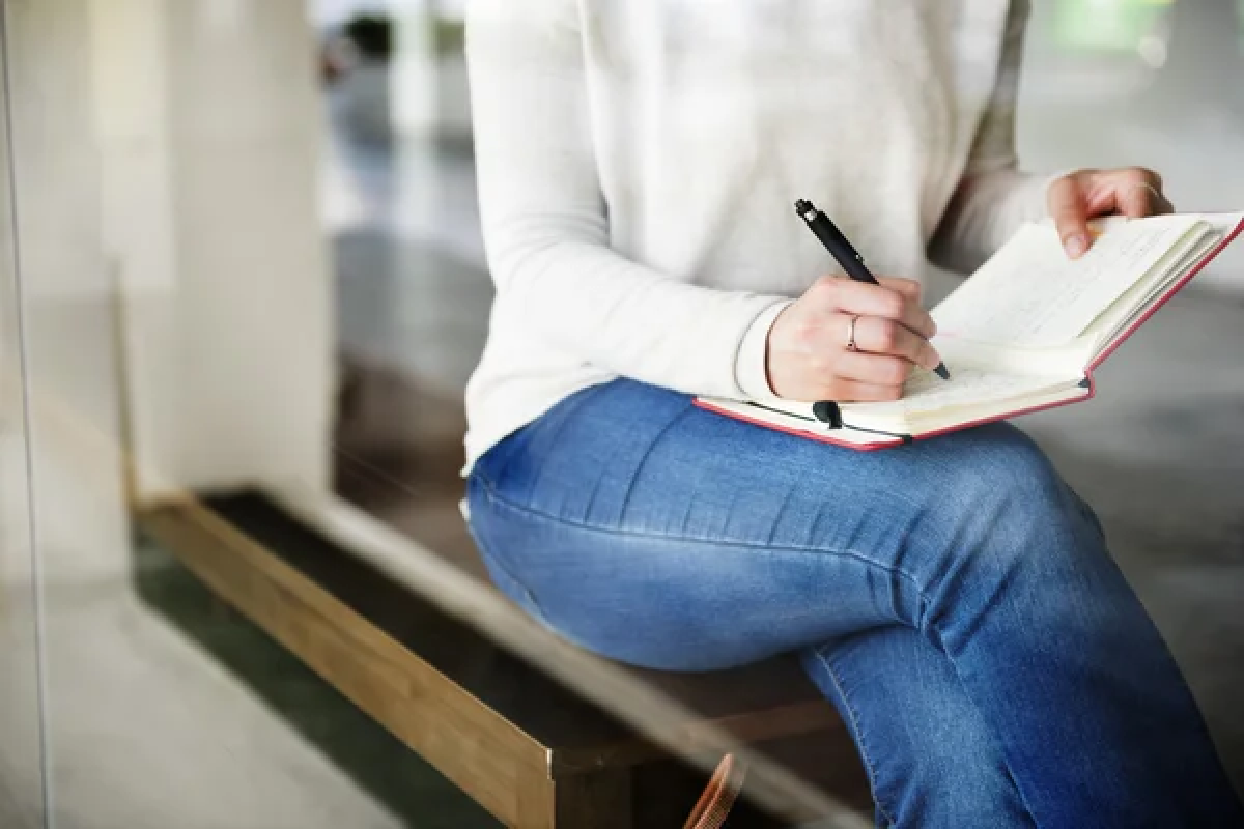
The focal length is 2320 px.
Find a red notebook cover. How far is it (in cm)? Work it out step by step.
Position in the image: (985, 419)
Opposite edges: (699, 407), (1242, 229)
Apparent size = √((1242 - 699)² + (407 - 229)²) = 571 px
True size ≈ 27.6 cm
Distance from the camera = focal length × true size / apparent size = 2320 × 27.6 / 571 = 112.1 cm
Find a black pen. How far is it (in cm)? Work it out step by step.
Position in the image: (842, 251)
Opposite edges: (799, 199), (948, 378)
Apparent size = √((948 - 799)² + (378 - 199)²) = 233 px
True size ≈ 11.2 cm
Distance from the camera = focal length × true size / apparent size = 2320 × 11.2 / 233 = 111.5 cm
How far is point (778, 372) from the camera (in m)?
1.139
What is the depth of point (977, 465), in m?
1.095
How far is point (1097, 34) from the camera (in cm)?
104.0
